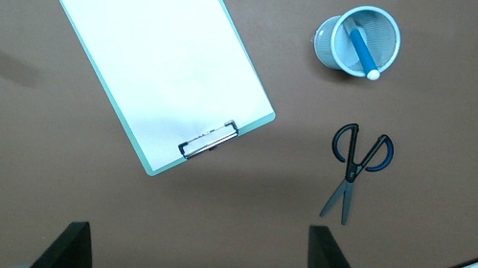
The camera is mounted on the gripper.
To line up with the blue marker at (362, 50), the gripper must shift right.
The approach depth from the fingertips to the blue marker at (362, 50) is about 33.4cm.
